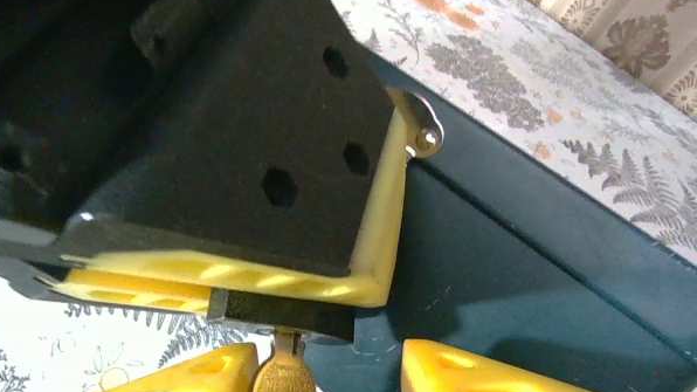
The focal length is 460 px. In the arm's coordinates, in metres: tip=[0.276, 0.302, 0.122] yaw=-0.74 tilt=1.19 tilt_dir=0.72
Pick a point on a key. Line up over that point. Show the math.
Key: pixel (282, 383)
Going straight down, the gripper lands at: (331, 364)
Offset right in the picture ≈ -0.012 m
Offset up in the picture ≈ -0.007 m
Picture right, in the arm's axes = (cos(yaw), sin(yaw)) = (cos(-0.74), sin(-0.74)) = (0.738, -0.674)
Picture up, in the arm's axes = (-sin(yaw), cos(yaw)) = (0.674, 0.738)
Move = offset right * picture right + offset up * picture up = -0.012 * (0.738, -0.674) + (-0.007) * (0.674, 0.738) = (-0.014, 0.003) m
New position = tip + move = (0.276, 0.302) + (-0.014, 0.003) = (0.262, 0.305) m
Distance to move = sqrt((-0.014)^2 + 0.003^2) = 0.014 m
Lined up already (within 0.02 m)? 0.014 < 0.02, so yes
